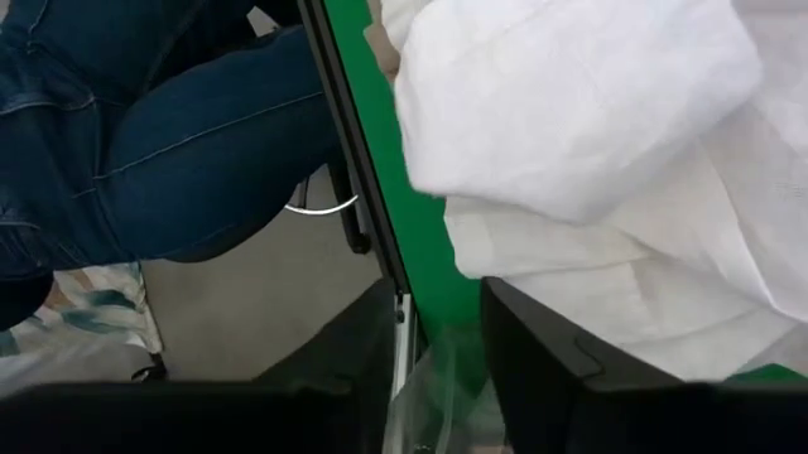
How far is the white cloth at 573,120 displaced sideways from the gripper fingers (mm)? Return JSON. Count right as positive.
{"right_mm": 46}
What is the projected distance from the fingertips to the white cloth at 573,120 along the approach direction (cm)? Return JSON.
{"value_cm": 4.2}
